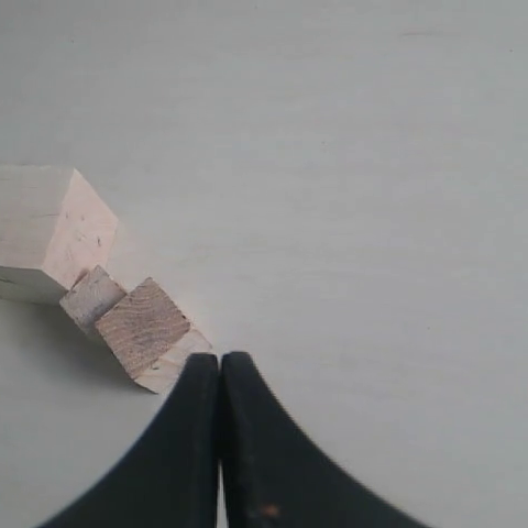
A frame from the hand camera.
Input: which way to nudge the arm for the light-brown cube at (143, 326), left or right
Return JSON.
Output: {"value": "left"}
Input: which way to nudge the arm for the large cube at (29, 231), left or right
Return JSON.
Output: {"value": "left"}
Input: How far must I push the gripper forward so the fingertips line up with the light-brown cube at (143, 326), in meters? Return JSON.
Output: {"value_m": 0.20}
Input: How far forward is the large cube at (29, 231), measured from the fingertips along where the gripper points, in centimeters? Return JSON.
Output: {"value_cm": 24}
